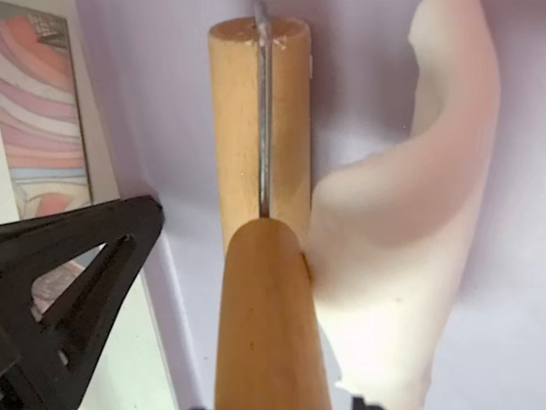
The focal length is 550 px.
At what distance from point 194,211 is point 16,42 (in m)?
0.118

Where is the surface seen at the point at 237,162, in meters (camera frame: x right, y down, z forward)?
(-0.010, -0.012, 0.159)

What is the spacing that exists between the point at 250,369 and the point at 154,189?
15.8cm

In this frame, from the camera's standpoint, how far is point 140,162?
23.9cm

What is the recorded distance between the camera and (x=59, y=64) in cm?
24.5

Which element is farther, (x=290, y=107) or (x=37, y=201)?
(x=37, y=201)

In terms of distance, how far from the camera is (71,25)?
0.752 ft

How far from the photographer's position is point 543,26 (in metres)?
0.123

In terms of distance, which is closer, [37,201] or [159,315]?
[159,315]

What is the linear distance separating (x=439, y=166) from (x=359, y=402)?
0.055 m

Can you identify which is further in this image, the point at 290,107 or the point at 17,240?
the point at 17,240

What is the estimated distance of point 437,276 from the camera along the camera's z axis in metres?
0.127

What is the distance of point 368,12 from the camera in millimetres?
147

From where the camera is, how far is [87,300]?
0.226m

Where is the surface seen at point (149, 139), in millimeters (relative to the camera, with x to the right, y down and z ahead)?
(-51, -27, 229)

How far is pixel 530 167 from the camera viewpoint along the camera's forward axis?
140mm

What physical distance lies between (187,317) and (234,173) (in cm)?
12.4

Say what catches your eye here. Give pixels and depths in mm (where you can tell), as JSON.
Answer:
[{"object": "roller", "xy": [260, 110], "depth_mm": 150}, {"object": "curled dough", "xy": [415, 210]}]
